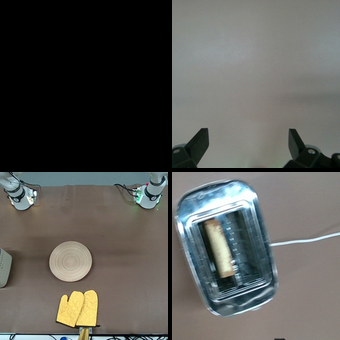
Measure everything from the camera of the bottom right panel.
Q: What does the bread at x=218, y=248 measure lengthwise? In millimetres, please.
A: 106
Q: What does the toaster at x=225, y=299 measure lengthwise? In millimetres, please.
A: 252
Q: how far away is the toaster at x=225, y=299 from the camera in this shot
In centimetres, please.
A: 41.9
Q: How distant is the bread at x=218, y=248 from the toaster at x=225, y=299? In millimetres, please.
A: 104
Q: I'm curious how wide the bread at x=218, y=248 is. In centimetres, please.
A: 3.0
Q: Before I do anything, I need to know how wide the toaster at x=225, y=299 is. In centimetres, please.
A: 15.5
